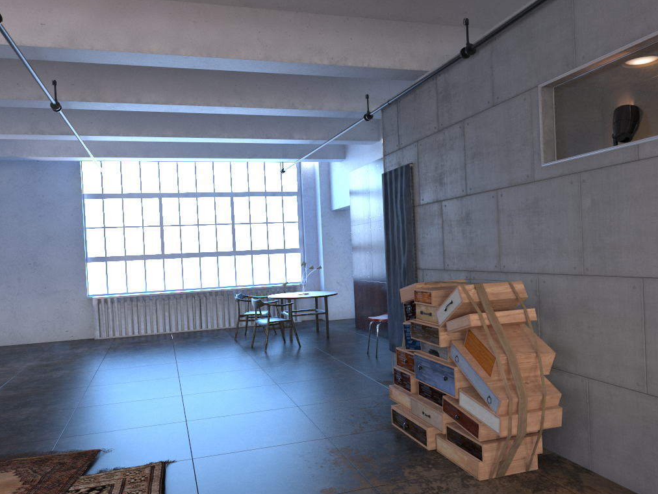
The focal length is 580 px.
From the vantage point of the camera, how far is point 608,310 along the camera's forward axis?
3.61 m

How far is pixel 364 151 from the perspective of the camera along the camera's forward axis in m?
10.9

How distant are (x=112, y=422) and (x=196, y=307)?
682cm

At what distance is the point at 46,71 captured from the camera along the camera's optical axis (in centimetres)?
684

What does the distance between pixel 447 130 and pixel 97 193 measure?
29.5 feet

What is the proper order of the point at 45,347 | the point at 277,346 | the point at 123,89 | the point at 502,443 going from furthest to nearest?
the point at 45,347 → the point at 277,346 → the point at 123,89 → the point at 502,443

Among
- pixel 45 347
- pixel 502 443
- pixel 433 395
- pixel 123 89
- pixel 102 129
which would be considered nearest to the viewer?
pixel 502 443

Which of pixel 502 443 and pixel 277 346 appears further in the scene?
pixel 277 346

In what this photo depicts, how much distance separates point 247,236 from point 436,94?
802 centimetres

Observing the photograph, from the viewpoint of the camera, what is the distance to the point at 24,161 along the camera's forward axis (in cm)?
1180

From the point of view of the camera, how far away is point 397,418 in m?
4.96

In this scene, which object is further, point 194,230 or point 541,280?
point 194,230

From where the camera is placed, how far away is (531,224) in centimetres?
436

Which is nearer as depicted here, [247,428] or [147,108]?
[247,428]

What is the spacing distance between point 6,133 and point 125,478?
632 cm

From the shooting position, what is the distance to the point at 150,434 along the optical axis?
5214 mm

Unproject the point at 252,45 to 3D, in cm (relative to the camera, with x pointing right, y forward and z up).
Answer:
(-74, 567, 195)

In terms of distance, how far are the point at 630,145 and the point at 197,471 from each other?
145 inches

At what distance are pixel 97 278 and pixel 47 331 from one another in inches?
55.1

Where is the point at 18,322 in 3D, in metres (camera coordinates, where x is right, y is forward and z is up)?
(-6.18, 11.70, -1.50)

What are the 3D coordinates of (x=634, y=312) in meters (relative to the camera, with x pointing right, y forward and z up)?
(1.85, 3.40, -0.40)

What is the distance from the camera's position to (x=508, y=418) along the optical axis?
355 cm

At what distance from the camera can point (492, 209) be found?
4863 mm
